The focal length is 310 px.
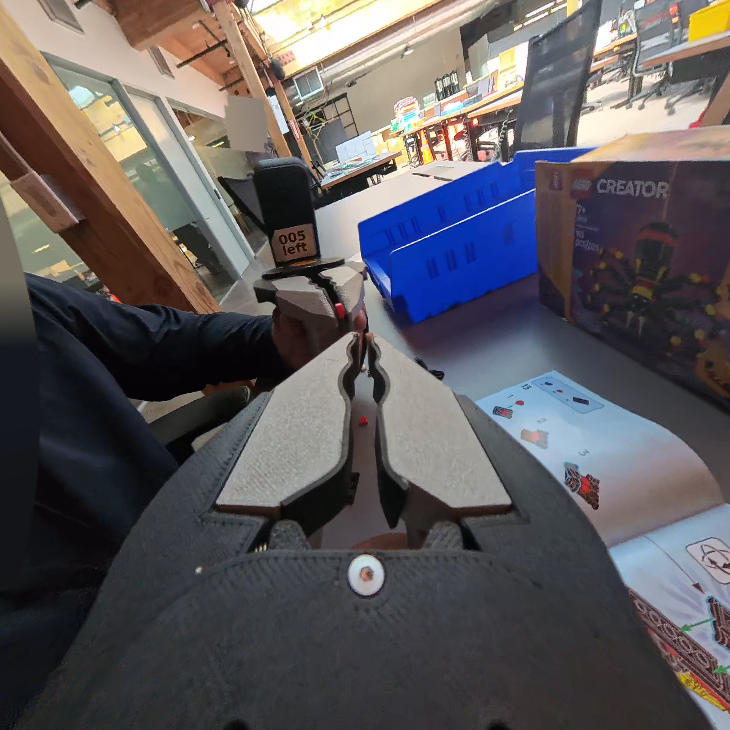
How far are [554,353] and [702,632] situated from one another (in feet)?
0.650

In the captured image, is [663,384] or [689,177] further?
[663,384]

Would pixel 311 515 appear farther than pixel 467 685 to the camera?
Yes

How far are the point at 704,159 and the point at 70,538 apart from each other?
469 mm

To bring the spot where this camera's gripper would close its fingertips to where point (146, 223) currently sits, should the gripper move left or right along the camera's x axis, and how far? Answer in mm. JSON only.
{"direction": "left", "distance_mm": 637}

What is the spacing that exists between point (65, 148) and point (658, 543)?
117.1cm

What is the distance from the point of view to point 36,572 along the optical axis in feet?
0.699

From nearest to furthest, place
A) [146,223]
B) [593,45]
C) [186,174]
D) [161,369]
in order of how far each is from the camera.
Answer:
[161,369] < [146,223] < [593,45] < [186,174]

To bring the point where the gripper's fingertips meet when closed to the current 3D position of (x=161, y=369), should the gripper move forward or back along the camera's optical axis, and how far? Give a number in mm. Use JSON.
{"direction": "forward", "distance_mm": 235}

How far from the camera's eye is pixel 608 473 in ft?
0.550

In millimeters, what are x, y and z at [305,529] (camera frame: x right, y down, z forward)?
(-14, 37, 70)

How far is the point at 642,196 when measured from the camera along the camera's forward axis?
186mm

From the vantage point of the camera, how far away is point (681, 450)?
0.165 meters

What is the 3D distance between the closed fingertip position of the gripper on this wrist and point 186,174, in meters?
5.285

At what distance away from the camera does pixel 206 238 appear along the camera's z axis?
4.279 metres

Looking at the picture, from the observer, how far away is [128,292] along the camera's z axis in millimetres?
904

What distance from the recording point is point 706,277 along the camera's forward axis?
0.169 m

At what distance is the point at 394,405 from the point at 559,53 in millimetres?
1683

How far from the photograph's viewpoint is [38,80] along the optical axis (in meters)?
0.699

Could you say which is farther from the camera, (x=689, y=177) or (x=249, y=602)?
(x=689, y=177)

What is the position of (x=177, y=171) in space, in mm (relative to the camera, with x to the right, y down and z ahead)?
(-2374, -2446, 3875)

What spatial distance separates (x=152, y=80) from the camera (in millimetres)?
3863

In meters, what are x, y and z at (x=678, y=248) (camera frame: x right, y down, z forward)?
(0.182, -0.067, 0.177)

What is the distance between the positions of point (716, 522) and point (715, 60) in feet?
7.925

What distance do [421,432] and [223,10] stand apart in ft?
19.100

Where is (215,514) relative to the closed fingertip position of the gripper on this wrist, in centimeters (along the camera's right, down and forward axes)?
(-3.0, 4.5, -9.0)

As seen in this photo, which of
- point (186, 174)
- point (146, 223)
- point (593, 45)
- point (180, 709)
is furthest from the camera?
point (186, 174)
